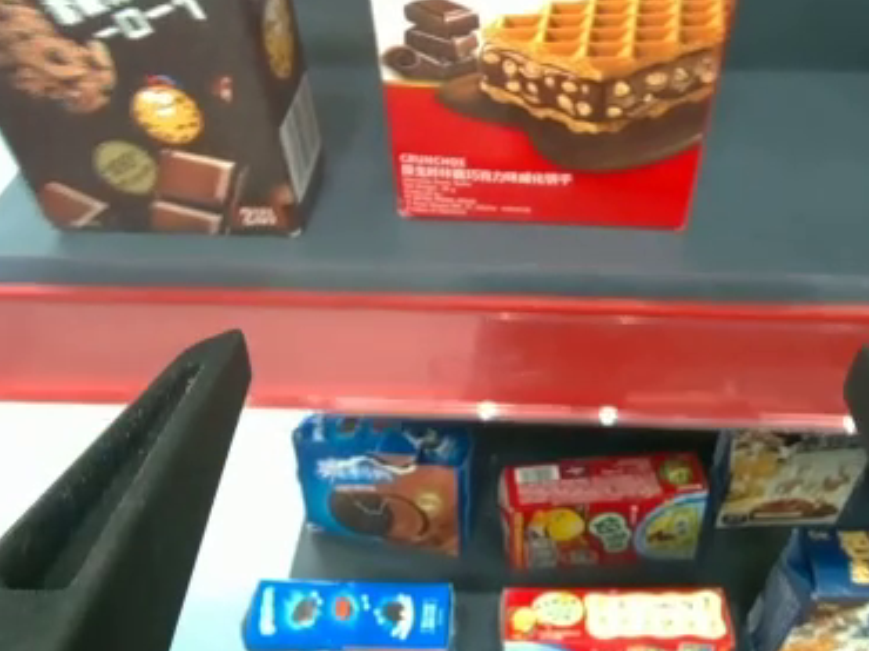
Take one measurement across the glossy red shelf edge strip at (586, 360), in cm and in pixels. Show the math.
Actual span ≈ 3.8 cm
Endpoints: (585, 420), (589, 300)
Span in the image = √((589 − 585)² + (420 − 300)²) = 120 px
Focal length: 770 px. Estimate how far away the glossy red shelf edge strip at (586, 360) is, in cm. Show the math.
Distance from the camera = focal length × actual span / span in the image = 770 × 3.8 / 120 = 24.4 cm
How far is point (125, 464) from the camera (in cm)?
9.6
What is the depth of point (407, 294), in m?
0.23
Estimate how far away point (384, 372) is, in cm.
23.5
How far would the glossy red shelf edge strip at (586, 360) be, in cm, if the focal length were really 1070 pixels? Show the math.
Distance from the camera = focal length × actual span / span in the image = 1070 × 3.8 / 120 = 33.9 cm
